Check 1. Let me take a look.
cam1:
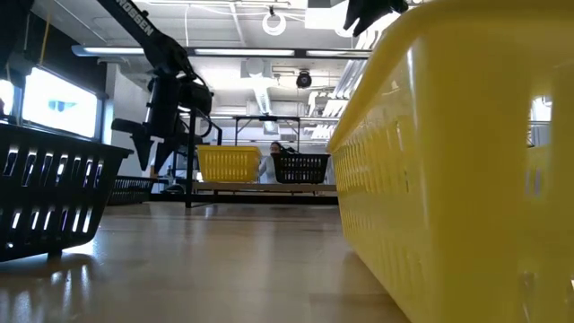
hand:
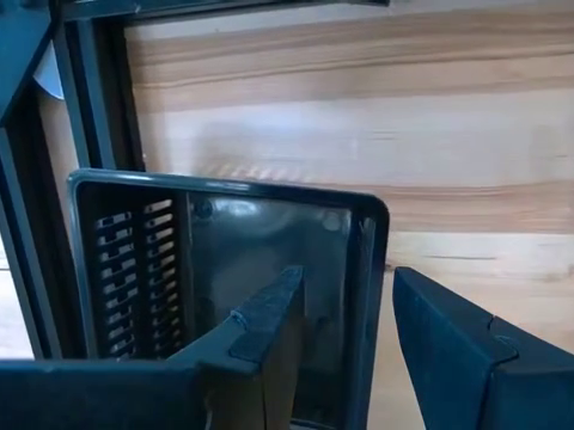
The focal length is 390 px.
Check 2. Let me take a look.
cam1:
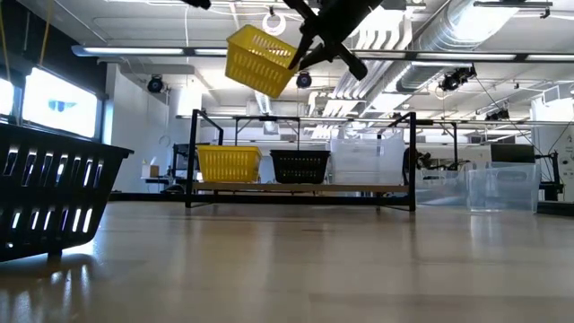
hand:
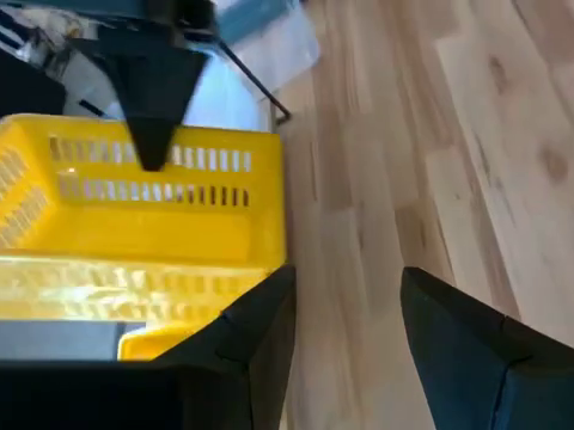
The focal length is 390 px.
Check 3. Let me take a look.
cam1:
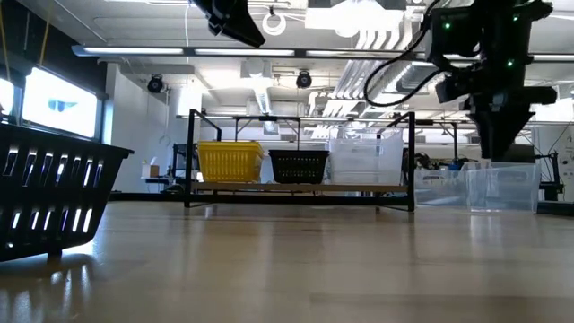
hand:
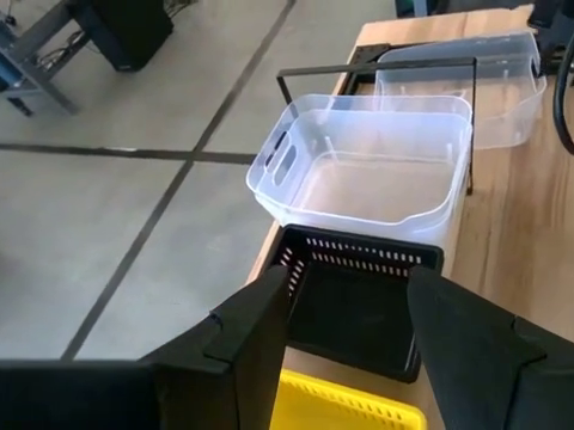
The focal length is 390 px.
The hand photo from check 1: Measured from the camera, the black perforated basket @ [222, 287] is 19 cm away.
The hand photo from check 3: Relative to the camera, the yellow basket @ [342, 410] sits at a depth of 33 cm.
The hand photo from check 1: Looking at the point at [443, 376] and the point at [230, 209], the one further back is the point at [230, 209].
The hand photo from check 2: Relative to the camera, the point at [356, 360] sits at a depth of 37 cm.
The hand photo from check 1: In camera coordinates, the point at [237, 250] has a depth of 19 cm.
